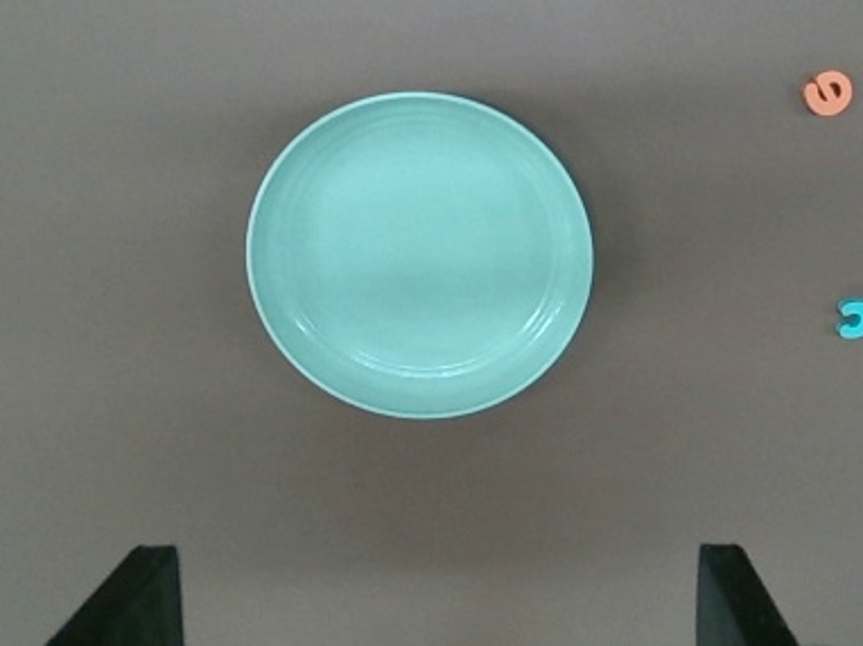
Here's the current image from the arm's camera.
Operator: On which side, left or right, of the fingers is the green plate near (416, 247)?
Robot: left
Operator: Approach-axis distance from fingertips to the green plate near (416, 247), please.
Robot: 0.360 meters
